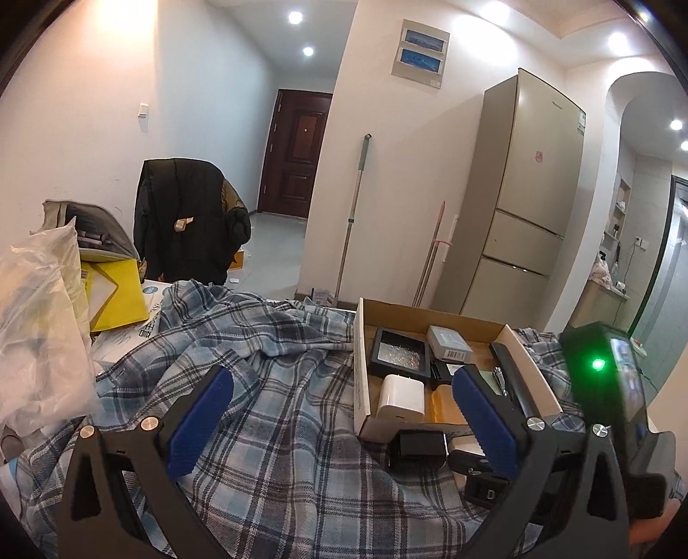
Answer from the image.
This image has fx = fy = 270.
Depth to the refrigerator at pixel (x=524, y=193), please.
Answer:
about 1.02 meters
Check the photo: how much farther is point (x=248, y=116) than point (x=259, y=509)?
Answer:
about 2.59 meters
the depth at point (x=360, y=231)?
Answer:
about 1.62 meters
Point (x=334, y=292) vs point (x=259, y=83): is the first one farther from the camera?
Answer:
no
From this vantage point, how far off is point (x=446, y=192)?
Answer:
about 1.50 meters
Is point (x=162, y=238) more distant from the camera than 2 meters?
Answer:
no
